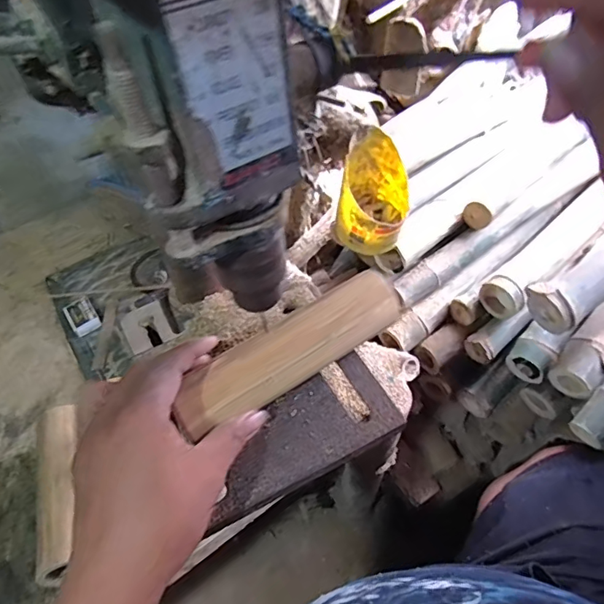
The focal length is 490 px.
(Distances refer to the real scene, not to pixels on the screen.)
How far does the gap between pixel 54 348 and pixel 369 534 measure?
70.3cm

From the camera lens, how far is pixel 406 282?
0.759m

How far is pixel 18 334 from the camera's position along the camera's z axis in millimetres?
732

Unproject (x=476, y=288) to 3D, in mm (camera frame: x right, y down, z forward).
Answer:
(286, -22, 792)

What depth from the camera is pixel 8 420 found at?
0.636 m

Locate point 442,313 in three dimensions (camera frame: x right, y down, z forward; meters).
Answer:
(0.226, 0.019, 0.779)

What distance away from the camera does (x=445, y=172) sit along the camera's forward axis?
803 mm

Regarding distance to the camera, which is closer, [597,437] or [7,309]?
[597,437]

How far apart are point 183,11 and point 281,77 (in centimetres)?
4.5

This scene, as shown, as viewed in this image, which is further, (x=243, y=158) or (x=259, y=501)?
(x=259, y=501)

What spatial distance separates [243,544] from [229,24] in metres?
1.000

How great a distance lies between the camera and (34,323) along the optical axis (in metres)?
0.745

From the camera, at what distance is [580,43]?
0.175m

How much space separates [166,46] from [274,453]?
254 millimetres

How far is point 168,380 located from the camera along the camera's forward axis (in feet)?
0.962

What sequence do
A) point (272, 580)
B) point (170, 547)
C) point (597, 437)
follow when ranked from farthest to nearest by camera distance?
point (272, 580)
point (597, 437)
point (170, 547)

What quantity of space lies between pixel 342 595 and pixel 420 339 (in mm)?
424

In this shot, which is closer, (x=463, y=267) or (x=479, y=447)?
(x=463, y=267)

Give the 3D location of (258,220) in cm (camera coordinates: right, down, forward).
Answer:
(-2.1, -4.0, 24.0)

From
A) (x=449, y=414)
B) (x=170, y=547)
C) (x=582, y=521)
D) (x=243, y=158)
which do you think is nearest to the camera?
(x=243, y=158)

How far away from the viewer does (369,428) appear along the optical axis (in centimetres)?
34.0

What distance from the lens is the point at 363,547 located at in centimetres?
99.3

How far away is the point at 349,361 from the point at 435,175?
0.536 m
